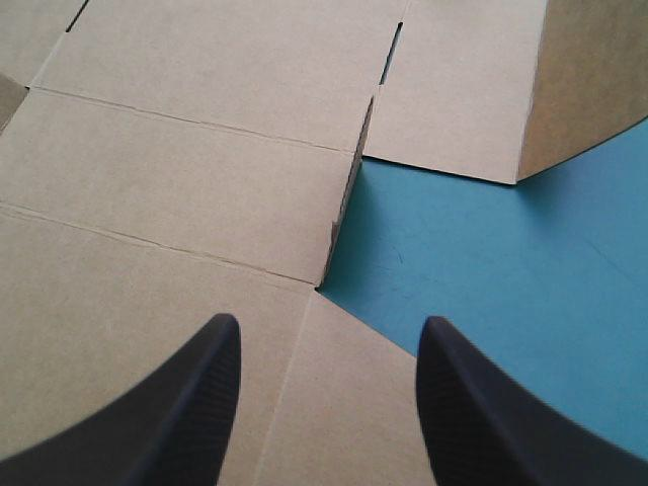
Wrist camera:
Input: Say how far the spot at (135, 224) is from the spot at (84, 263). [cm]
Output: Just about 4.1 centimeters.
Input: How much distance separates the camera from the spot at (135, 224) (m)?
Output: The camera is 0.346 meters from the spot at (135, 224).
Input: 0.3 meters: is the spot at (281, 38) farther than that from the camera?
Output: Yes.
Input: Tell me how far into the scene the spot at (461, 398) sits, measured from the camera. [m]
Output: About 0.090 meters from the camera.
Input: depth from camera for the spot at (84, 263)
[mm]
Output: I'd estimate 338 millimeters.
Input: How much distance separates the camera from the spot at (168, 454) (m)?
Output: The spot at (168, 454) sits about 0.071 meters away.
